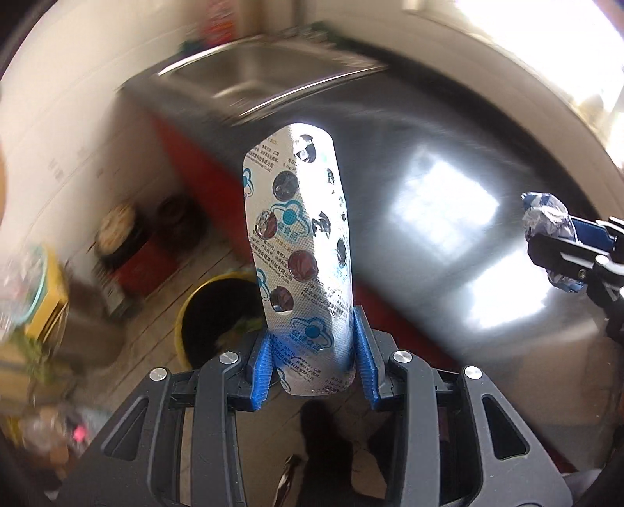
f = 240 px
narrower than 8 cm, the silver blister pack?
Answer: yes
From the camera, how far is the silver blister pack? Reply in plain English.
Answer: 8.8 cm, roughly.
